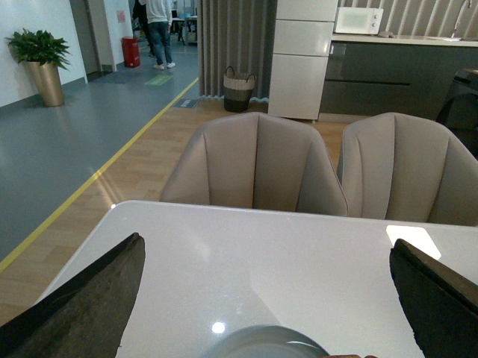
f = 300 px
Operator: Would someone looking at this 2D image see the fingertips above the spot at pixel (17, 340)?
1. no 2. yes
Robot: 2.
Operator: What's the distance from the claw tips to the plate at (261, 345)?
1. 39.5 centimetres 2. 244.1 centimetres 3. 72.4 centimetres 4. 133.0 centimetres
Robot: 1.
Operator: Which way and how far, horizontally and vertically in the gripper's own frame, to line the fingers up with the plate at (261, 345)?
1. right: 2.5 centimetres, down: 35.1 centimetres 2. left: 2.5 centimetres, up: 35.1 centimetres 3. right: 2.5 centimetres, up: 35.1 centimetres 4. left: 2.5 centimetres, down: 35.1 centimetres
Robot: 1.
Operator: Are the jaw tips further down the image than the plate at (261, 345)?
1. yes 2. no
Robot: 2.
